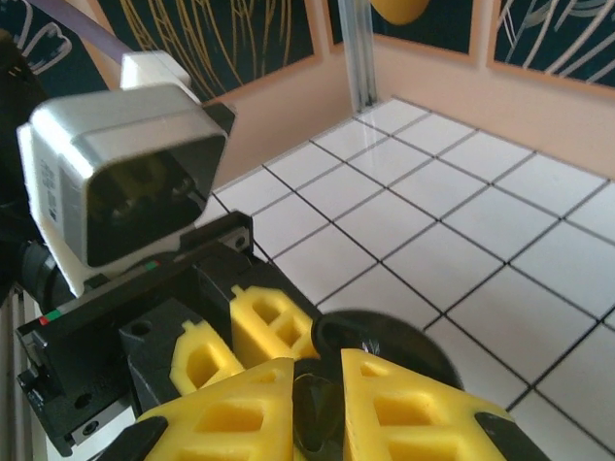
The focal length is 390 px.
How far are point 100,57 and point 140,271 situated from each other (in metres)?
0.52

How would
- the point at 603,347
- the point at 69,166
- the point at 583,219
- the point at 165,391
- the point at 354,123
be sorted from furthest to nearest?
the point at 354,123 → the point at 583,219 → the point at 603,347 → the point at 165,391 → the point at 69,166

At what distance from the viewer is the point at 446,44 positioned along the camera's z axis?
59.1 centimetres

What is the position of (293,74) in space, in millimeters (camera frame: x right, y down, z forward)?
(-25, -287, 705)

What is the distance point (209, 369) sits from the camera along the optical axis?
0.389ft

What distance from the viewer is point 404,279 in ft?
1.44

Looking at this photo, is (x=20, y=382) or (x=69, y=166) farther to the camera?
(x=20, y=382)

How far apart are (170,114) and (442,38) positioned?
61.1cm

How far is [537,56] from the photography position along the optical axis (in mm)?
485

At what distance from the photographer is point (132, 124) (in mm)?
90

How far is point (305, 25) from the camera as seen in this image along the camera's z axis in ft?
2.21

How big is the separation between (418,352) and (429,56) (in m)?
0.64

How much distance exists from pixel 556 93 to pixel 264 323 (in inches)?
20.90

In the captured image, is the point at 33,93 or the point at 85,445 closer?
the point at 33,93

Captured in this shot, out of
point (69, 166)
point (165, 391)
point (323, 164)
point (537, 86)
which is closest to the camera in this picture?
point (69, 166)

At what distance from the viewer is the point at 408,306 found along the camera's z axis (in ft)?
1.35

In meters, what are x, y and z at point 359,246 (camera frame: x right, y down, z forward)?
(0.067, 0.021, 0.489)

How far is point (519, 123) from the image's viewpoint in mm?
553

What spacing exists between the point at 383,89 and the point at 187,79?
709 millimetres

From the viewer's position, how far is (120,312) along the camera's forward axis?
0.12 m

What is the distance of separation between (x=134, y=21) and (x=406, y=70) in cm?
44.8

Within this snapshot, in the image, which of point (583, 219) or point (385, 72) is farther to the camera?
point (385, 72)

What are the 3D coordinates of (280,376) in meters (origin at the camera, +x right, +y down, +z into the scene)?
(-0.006, 0.030, 0.077)
